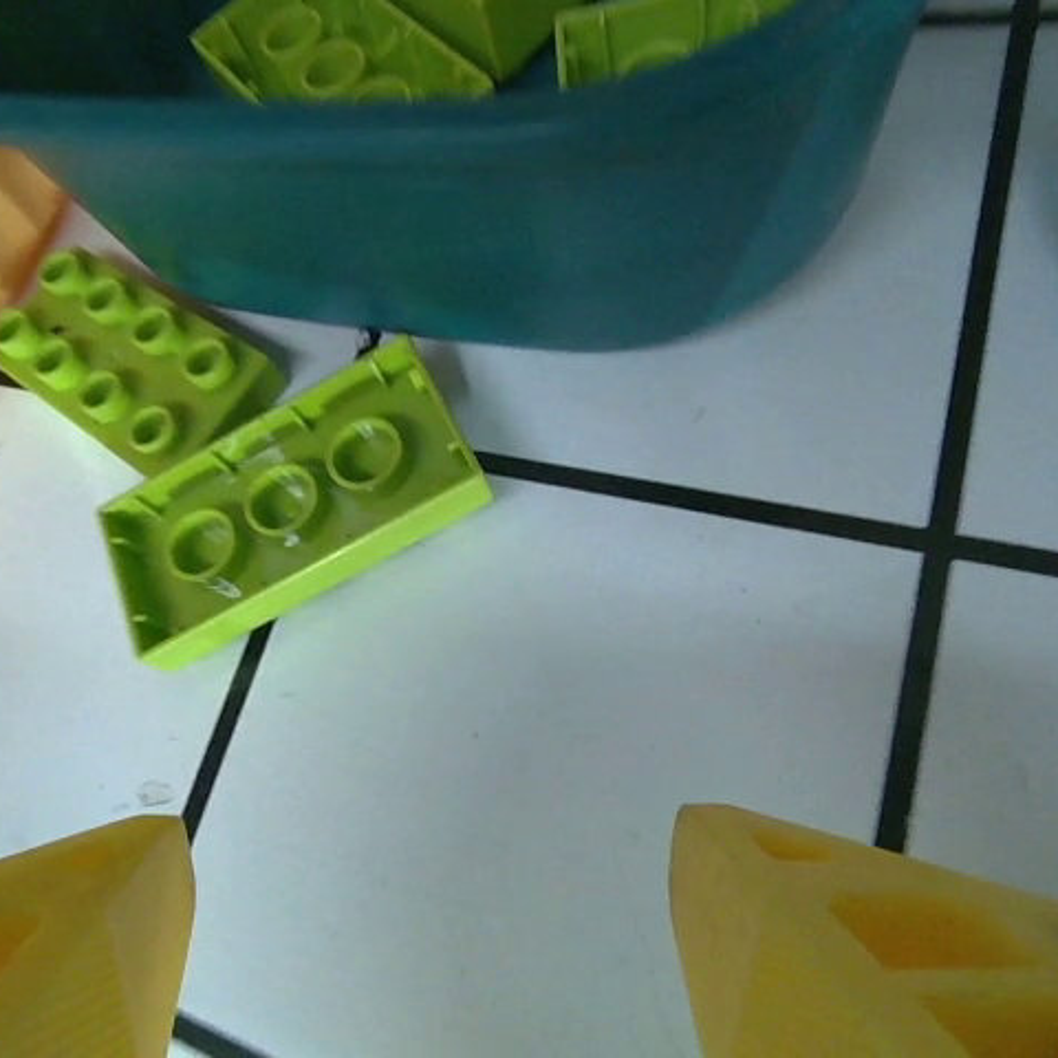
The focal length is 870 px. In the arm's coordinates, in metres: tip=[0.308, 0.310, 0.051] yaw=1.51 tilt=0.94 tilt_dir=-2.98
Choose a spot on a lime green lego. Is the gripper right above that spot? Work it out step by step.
Lime green lego: at (272, 49)
Where the gripper would land: (503, 882)
Error right in the picture ~ -0.030 m
Error up in the picture ~ 0.154 m
Picture right, in the arm's axes = (cos(yaw), sin(yaw)) = (cos(1.51), sin(1.51)) = (0.061, 0.998)
Picture up, in the arm's axes = (-sin(yaw), cos(yaw)) = (-0.998, 0.061)
Move = error right * picture right + error up * picture up = -0.030 * (0.061, 0.998) + 0.154 * (-0.998, 0.061) = (-0.156, -0.021) m
Goal = tip + move = (0.308, 0.310) + (-0.156, -0.021) = (0.152, 0.289) m
Distance to move = sqrt((-0.156)**2 + (-0.021)**2) = 0.157 m
Lined up (within 0.02 m)? 0.157 >= 0.02, so no
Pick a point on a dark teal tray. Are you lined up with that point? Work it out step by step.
Dark teal tray: at (620, 214)
Where the gripper would land: (503, 882)
Error right in the picture ~ 0.030 m
Error up in the picture ~ 0.071 m
Picture right, in the arm's axes = (cos(yaw), sin(yaw)) = (cos(1.51), sin(1.51)) = (0.061, 0.998)
Picture up, in the arm's axes = (-sin(yaw), cos(yaw)) = (-0.998, 0.061)
Move = error right * picture right + error up * picture up = 0.030 * (0.061, 0.998) + 0.071 * (-0.998, 0.061) = (-0.069, 0.034) m
Goal = tip + move = (0.308, 0.310) + (-0.069, 0.034) = (0.239, 0.344) m
Distance to move = sqrt((-0.069)**2 + 0.034**2) = 0.077 m
Lined up (within 0.02 m)? 0.077 >= 0.02, so no
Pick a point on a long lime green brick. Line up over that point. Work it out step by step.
Long lime green brick: at (360, 468)
Where the gripper would land: (503, 882)
Error right in the picture ~ -0.018 m
Error up in the picture ~ 0.065 m
Picture right, in the arm's axes = (cos(yaw), sin(yaw)) = (cos(1.51), sin(1.51)) = (0.061, 0.998)
Picture up, in the arm's axes = (-sin(yaw), cos(yaw)) = (-0.998, 0.061)
Move = error right * picture right + error up * picture up = -0.018 * (0.061, 0.998) + 0.065 * (-0.998, 0.061) = (-0.066, -0.014) m
Goal = tip + move = (0.308, 0.310) + (-0.066, -0.014) = (0.242, 0.296) m
Distance to move = sqrt((-0.066)**2 + (-0.014)**2) = 0.067 m
Lined up before moving (within 0.02 m)? 0.067 >= 0.02, so no
